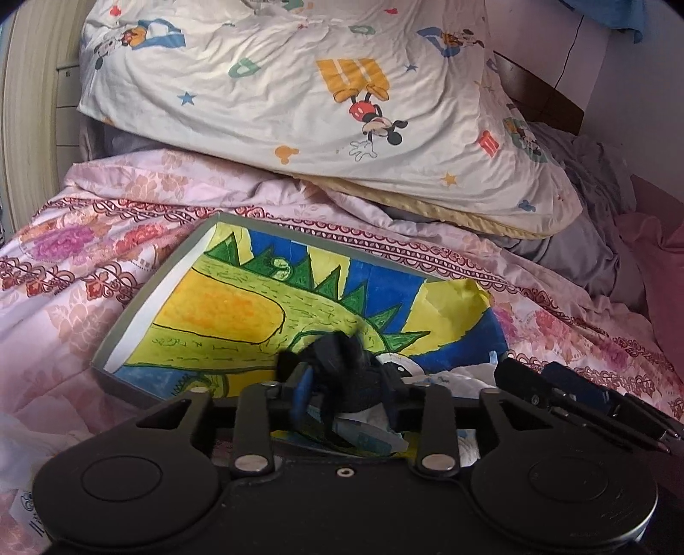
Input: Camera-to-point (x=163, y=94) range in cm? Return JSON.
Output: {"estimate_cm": 34.0}
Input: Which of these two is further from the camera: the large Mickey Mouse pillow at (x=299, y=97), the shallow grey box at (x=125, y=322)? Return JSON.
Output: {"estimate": "large Mickey Mouse pillow"}
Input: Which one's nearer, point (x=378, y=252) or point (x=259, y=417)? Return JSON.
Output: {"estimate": "point (x=259, y=417)"}
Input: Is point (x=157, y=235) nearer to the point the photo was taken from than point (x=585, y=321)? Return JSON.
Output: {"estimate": true}
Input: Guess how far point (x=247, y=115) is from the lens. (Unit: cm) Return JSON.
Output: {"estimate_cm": 39.4}
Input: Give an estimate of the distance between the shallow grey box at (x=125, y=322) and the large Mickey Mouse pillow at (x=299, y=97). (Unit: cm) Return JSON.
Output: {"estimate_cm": 38.6}
